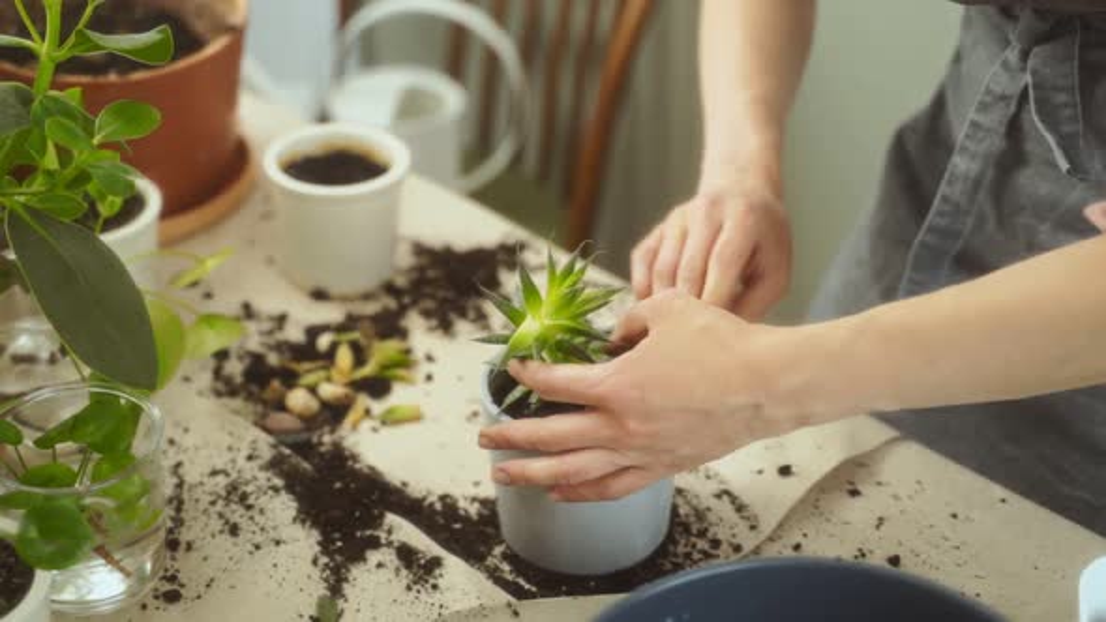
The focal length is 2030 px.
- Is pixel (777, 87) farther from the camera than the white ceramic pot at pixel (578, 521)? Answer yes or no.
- Yes
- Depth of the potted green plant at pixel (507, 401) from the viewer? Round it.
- 37 inches
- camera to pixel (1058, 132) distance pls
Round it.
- 41 inches
